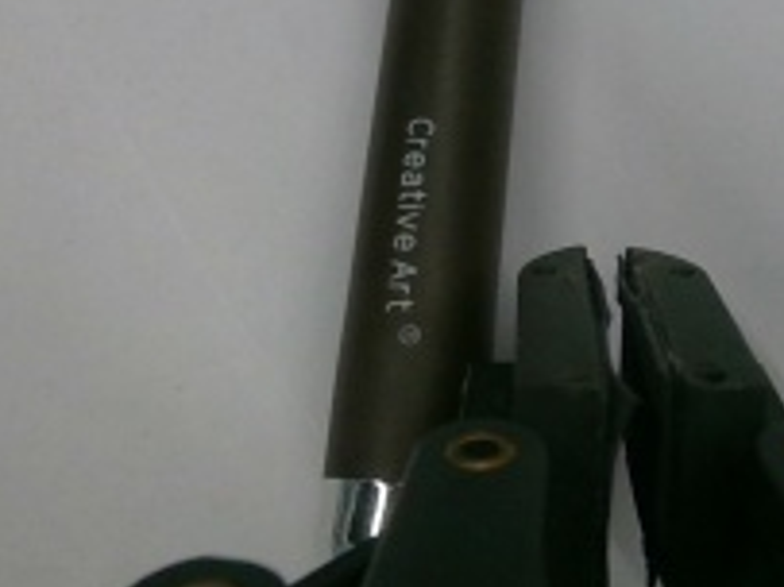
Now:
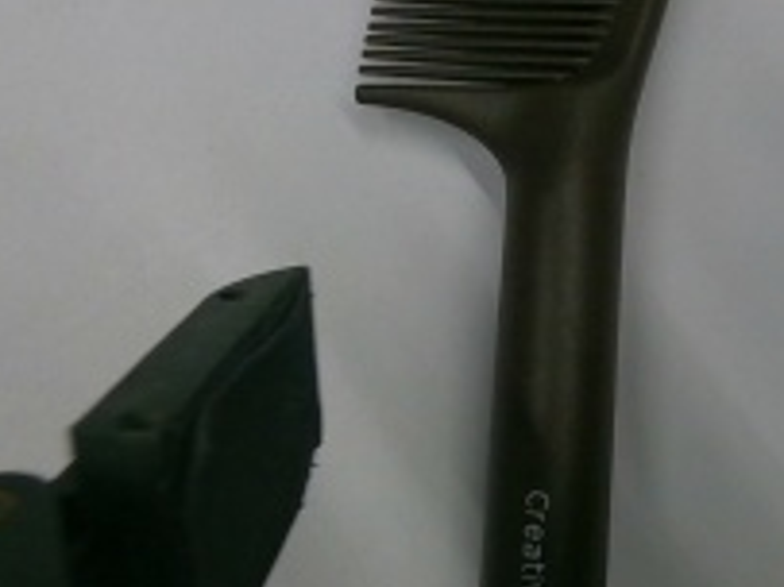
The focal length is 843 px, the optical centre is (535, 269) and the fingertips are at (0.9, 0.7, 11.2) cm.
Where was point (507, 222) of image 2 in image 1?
out of view
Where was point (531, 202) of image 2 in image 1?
out of view
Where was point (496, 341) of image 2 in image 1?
[386, 6]
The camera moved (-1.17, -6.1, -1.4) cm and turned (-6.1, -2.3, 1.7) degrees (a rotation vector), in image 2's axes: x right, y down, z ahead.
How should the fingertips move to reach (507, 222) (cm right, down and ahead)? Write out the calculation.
In image 1: out of view, so can't triangulate
Depth: about 13.2 cm
Right of the camera = (x - centre x) * depth / focal length = (507 - 535) * 13.2 / 843 = -0.4 cm
Down from the camera = (y - centre y) * depth / focal length = (222 - 269) * 13.2 / 843 = -0.7 cm
From the fingertips = (right, down, depth) - fingertips = (-0.4, -0.7, 13.2) - (0.9, 0.7, 11.2) = (-1.3, -1.4, 2.0) cm
Between the fingers? no
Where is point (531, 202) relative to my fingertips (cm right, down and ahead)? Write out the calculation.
In image 1: out of view, so can't triangulate
Depth: about 12.9 cm
Right of the camera = (x - centre x) * depth / focal length = (531 - 535) * 12.9 / 843 = -0.1 cm
Down from the camera = (y - centre y) * depth / focal length = (202 - 269) * 12.9 / 843 = -1.0 cm
From the fingertips = (right, down, depth) - fingertips = (-0.1, -1.0, 12.9) - (0.9, 0.7, 11.2) = (-1.0, -1.7, 1.7) cm
Between the fingers? no
